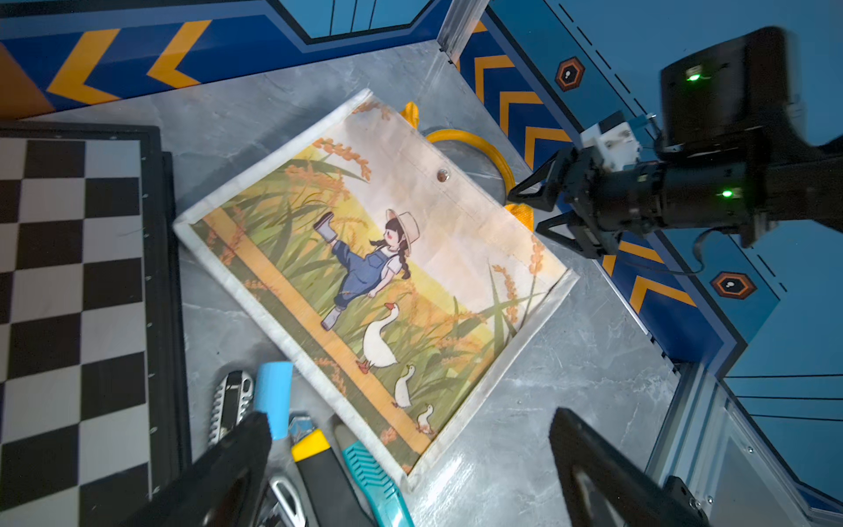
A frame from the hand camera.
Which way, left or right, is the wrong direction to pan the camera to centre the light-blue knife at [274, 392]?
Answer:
right
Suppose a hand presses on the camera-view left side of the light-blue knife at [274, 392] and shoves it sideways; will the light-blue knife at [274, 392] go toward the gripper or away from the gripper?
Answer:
toward the gripper
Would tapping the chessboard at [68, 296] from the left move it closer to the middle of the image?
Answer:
yes
